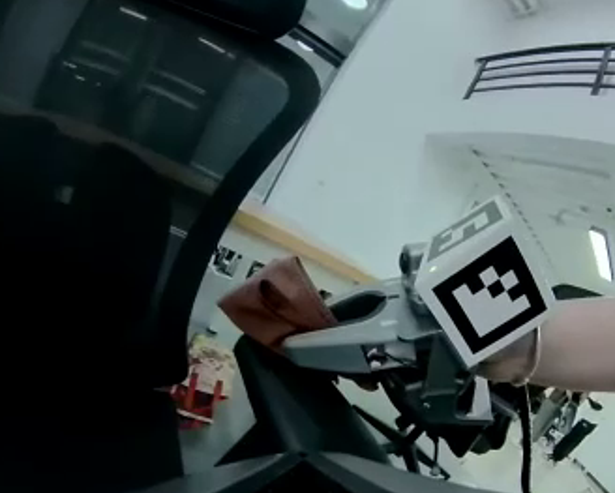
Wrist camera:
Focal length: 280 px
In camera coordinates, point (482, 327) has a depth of 0.143 m.
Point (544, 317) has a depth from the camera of 0.134 m.
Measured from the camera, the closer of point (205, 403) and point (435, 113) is point (205, 403).
